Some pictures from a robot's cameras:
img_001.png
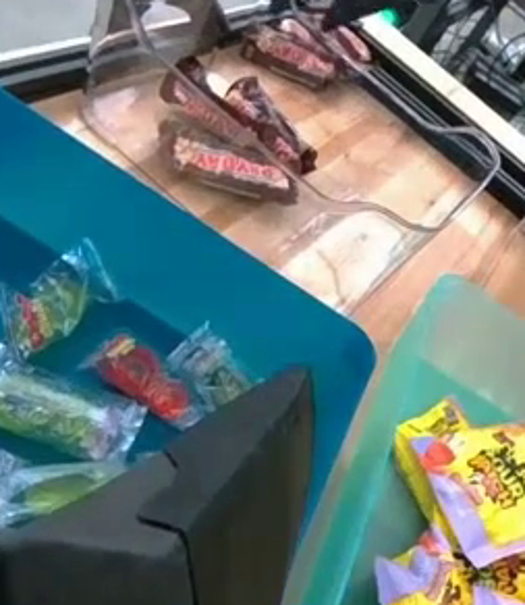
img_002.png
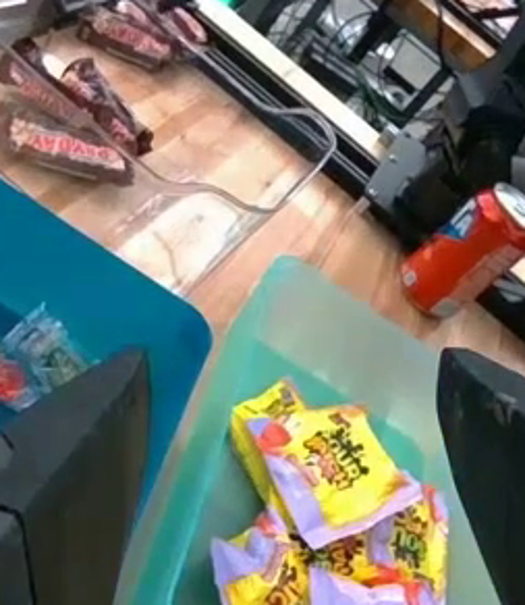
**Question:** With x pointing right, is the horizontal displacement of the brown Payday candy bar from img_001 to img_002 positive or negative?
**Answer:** negative

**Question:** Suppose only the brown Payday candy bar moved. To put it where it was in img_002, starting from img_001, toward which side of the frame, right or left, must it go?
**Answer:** left

